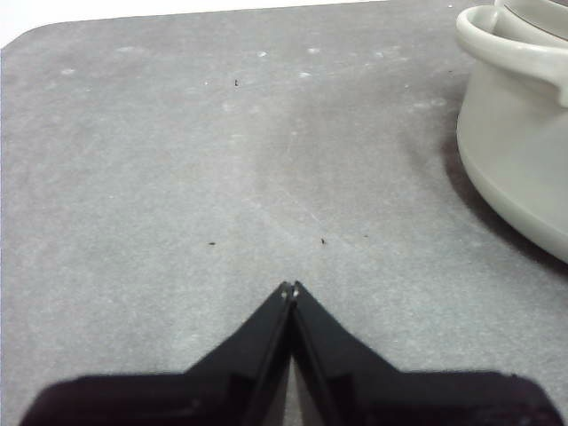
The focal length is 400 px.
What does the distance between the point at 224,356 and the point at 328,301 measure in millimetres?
148

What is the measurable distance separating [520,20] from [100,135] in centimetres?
33.8

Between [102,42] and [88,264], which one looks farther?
[102,42]

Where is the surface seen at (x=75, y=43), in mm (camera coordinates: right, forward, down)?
(-302, 568, -238)

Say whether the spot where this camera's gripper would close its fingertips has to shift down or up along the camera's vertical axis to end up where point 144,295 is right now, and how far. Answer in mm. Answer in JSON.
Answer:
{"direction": "down", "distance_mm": 21}

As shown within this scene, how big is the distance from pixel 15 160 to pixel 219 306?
252mm

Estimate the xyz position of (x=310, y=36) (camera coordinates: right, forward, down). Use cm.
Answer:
(2.6, 54.1, -23.7)

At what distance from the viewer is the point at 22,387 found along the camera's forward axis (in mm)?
197

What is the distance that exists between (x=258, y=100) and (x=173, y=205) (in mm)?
170

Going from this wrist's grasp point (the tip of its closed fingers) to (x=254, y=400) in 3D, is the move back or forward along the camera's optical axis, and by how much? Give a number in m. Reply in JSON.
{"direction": "back", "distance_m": 0.060}

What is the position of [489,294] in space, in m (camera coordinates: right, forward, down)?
(0.110, 0.225, 0.045)

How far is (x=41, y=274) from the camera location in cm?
25.1

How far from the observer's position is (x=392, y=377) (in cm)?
5.6

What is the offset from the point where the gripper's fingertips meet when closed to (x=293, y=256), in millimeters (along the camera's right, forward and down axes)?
(2, 120, 0)

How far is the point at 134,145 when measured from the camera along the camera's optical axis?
35.8 centimetres

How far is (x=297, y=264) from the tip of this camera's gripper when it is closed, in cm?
11.5

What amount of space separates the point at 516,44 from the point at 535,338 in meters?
0.141

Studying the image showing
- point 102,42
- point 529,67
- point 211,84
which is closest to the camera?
point 529,67

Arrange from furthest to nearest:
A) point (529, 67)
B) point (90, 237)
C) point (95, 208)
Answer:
point (95, 208) → point (90, 237) → point (529, 67)

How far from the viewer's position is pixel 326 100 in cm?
40.6

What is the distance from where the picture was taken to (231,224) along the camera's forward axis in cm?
27.7

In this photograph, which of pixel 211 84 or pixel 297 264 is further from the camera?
pixel 211 84

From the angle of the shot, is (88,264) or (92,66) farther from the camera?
(92,66)

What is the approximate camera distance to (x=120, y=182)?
31.9 centimetres

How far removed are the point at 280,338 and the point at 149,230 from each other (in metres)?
0.200

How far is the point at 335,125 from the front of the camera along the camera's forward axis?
369 millimetres

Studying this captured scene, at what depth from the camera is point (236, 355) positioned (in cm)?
8.4
